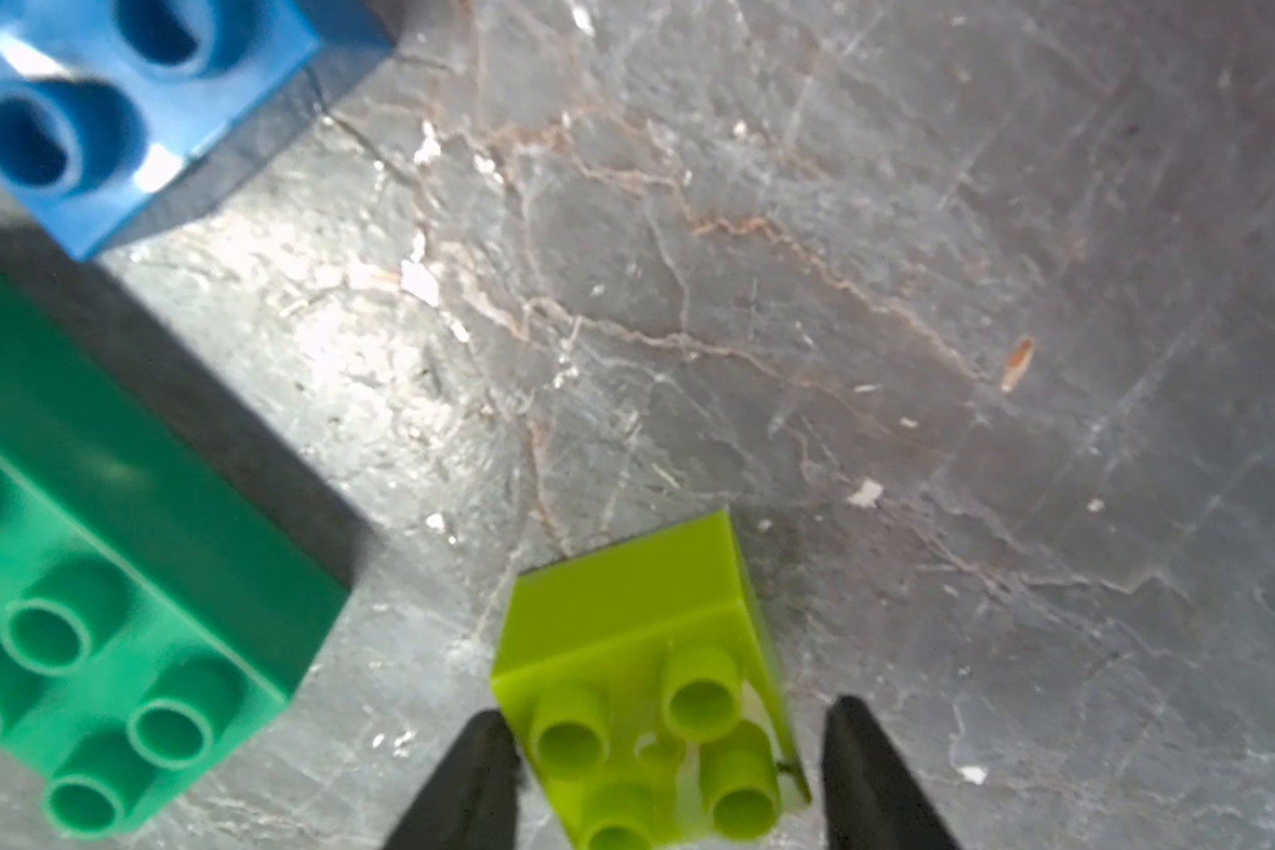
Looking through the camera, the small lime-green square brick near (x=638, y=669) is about 8.7 cm away.
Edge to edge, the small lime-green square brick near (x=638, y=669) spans 3.2 cm.
